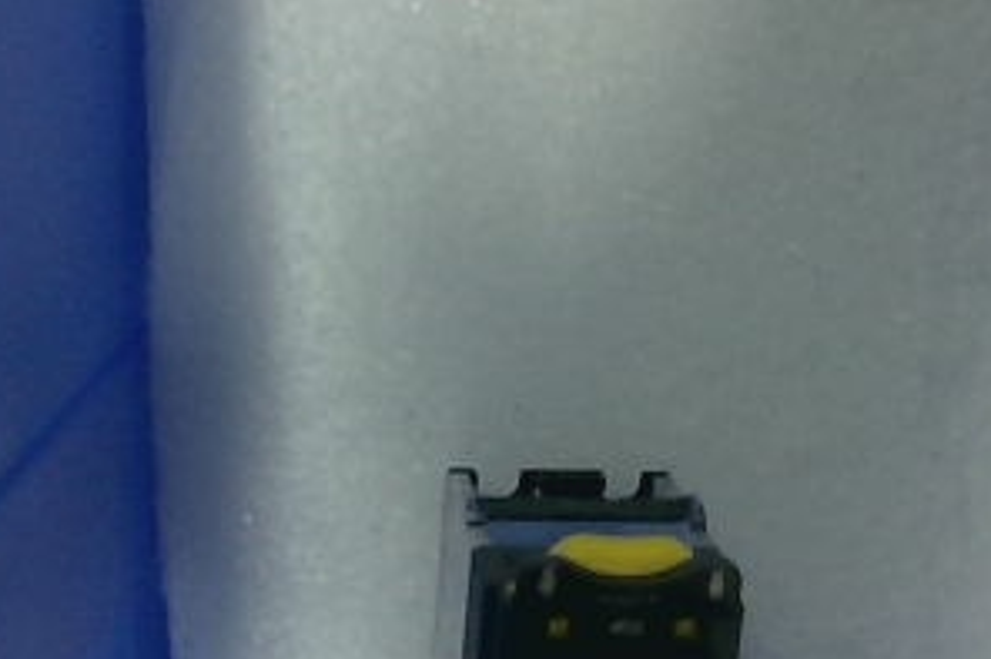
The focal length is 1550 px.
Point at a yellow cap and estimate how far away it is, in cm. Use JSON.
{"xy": [604, 556], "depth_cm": 15.9}
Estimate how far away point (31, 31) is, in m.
0.17
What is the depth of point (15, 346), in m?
0.16
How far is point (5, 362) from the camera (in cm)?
16.1
